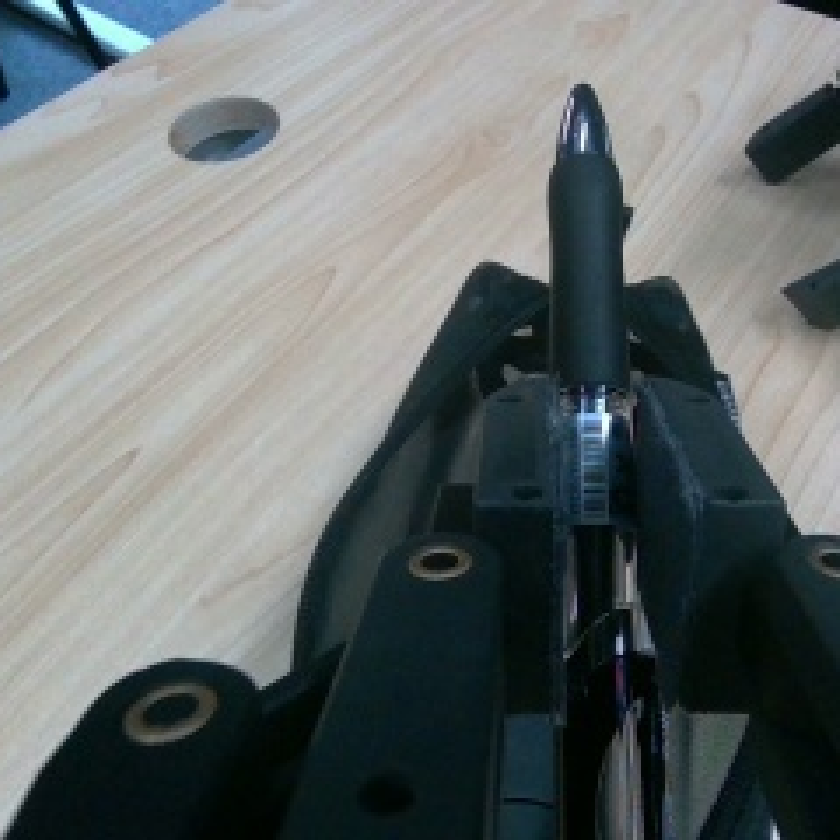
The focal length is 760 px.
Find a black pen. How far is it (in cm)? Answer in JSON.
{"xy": [586, 246], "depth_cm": 11.8}
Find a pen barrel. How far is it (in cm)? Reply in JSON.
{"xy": [589, 460], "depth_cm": 10.1}
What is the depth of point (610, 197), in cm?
12.4
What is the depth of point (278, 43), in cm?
38.3
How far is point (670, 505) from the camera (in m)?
0.084
